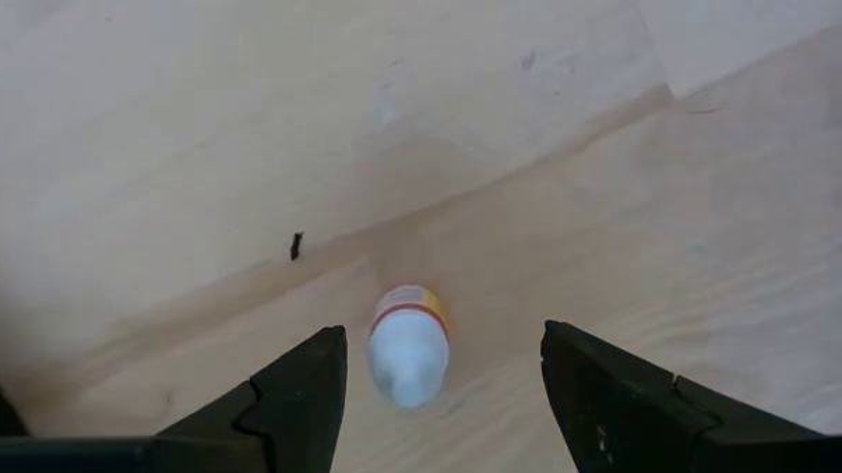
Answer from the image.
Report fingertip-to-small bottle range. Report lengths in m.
0.016m
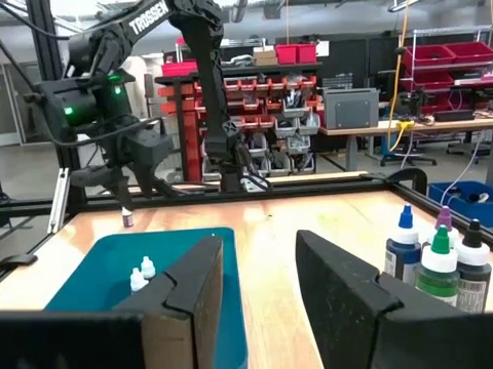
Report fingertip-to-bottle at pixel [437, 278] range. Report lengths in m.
0.263m
